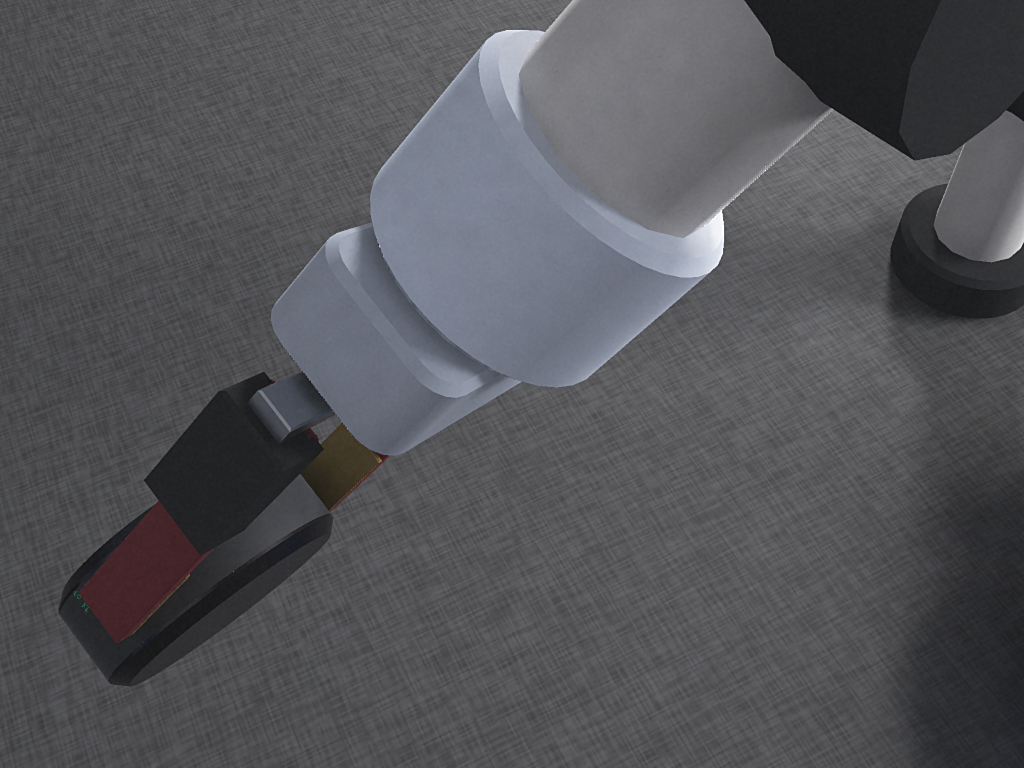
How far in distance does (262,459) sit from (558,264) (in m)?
0.079

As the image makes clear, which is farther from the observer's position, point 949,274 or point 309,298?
point 949,274

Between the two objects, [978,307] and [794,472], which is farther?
[978,307]

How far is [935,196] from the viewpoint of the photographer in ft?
2.456

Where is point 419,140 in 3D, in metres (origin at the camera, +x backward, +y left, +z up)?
(-0.256, 0.020, 0.054)

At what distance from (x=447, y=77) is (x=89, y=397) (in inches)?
14.23

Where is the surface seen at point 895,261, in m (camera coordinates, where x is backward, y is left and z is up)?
(-0.749, -0.247, 0.079)

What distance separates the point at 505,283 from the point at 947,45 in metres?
0.096

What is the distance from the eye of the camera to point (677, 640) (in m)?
0.607

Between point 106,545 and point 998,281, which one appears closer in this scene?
point 106,545

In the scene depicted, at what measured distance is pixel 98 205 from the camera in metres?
0.802

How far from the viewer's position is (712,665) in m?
0.598

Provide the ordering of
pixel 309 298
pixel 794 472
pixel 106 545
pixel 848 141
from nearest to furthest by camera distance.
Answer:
pixel 309 298, pixel 106 545, pixel 794 472, pixel 848 141

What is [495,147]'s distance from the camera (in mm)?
235

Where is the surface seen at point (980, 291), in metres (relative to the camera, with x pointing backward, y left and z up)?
(-0.708, -0.285, 0.056)

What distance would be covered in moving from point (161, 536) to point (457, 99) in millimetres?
139

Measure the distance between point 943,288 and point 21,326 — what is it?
57.9cm

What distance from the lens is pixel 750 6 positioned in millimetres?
209

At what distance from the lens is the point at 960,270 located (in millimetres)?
711

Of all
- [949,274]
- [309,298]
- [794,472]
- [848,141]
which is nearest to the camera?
[309,298]

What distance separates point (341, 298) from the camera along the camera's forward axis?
25.3 cm

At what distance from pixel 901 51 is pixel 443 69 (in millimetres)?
731

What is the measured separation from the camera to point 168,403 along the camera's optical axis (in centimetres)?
70.1
